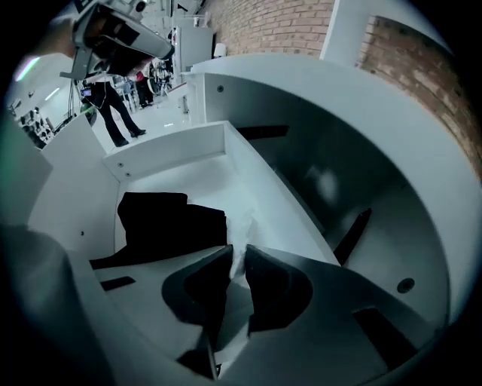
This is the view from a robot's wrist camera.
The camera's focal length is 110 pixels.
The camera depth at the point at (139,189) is 7.5 inches.
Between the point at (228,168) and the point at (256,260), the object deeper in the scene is the point at (228,168).
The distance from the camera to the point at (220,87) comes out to 6.5 inches.
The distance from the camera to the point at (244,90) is 7.1 inches.
